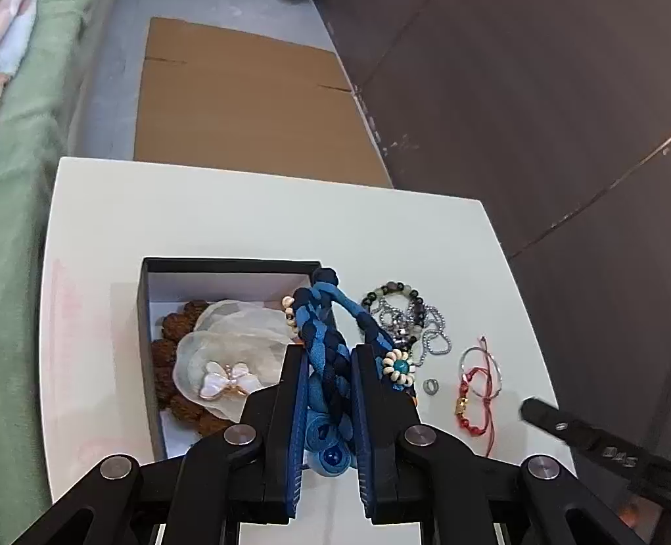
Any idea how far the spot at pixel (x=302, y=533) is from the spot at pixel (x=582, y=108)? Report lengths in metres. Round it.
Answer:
approximately 0.80 m
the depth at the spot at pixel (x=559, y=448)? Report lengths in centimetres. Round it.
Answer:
approximately 35 cm
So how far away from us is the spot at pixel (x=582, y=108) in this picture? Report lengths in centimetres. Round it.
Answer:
approximately 63 cm
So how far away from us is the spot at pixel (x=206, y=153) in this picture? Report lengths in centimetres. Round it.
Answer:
approximately 88 cm
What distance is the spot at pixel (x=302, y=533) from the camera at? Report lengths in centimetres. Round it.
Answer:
approximately 21 cm
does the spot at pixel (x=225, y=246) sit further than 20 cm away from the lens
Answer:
yes
